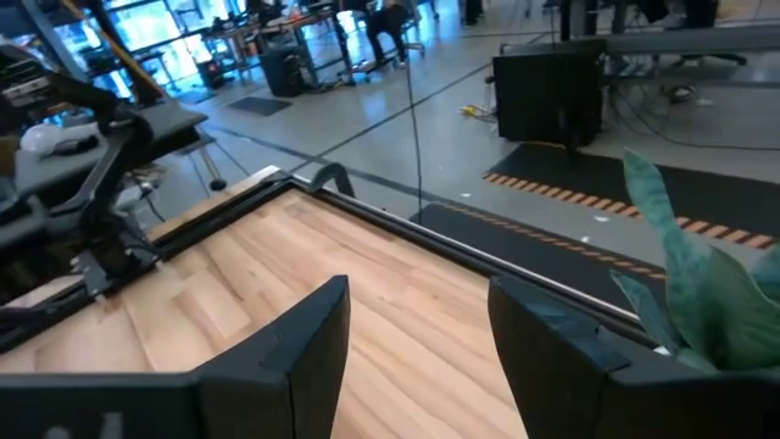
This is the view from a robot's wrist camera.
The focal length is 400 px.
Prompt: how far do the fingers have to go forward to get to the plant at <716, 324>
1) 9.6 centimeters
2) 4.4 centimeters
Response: 1

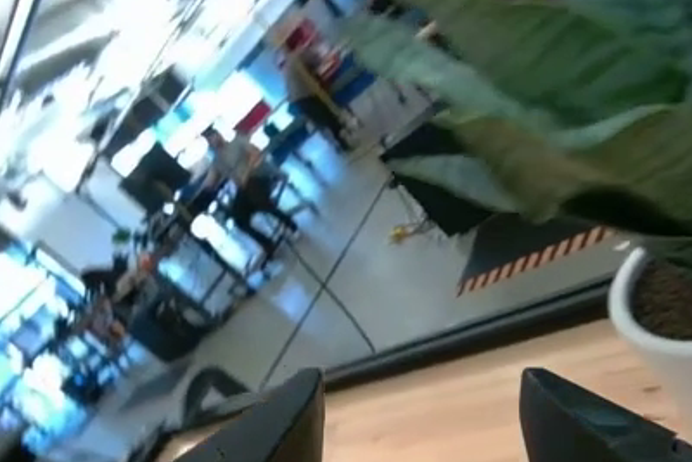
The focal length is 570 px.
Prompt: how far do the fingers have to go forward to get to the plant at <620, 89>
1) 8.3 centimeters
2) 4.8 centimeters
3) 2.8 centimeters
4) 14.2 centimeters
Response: 1

